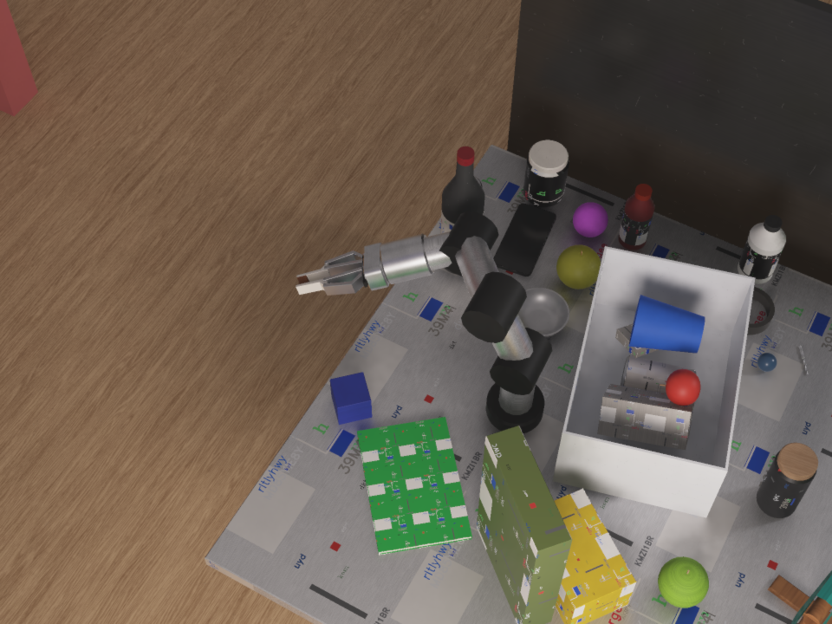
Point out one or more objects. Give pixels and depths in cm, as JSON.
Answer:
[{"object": "box", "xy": [644, 417], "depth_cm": 207.4}]

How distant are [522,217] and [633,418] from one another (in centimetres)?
53.3

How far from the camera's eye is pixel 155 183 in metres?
3.345

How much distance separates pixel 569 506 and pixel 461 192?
57.5cm

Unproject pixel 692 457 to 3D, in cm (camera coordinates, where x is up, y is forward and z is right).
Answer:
(-24.7, 216.3, 47.0)

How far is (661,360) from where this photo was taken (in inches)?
89.42

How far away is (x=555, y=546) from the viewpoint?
173.8 centimetres

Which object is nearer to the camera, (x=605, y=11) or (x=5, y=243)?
(x=605, y=11)

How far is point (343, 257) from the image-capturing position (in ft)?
7.307

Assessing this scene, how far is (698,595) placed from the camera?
6.464 ft

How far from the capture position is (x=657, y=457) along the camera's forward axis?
1.983 m

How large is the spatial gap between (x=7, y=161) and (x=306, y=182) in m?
0.804

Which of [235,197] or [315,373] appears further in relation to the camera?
[235,197]

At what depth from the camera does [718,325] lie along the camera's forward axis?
2.297 m

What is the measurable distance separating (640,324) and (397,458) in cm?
46.7

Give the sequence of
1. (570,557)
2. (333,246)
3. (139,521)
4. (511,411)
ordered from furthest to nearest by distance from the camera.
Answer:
(333,246) > (139,521) > (511,411) > (570,557)

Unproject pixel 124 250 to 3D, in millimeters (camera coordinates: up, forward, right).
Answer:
(155, 3221, -740)

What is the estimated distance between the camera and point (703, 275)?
2192mm
